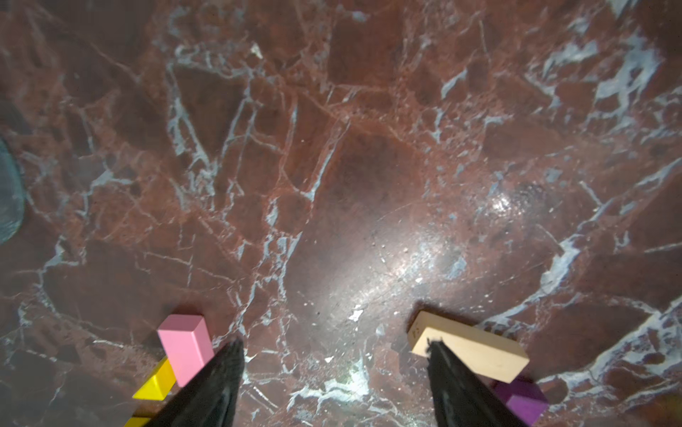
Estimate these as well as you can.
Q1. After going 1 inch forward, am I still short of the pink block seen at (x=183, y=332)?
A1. yep

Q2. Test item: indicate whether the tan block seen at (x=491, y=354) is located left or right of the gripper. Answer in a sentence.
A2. Measured against the claw, the tan block seen at (x=491, y=354) lies right.

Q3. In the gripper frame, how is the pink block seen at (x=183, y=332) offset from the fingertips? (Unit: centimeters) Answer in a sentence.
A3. In the tool frame, the offset from the fingertips to the pink block seen at (x=183, y=332) is 11.7 centimeters left, 6.9 centimeters down and 6.2 centimeters forward.

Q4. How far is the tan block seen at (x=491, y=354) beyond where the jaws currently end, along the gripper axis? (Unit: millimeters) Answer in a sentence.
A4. Looking down the gripper's axis, the fingertips are behind the tan block seen at (x=491, y=354) by 45 millimeters.

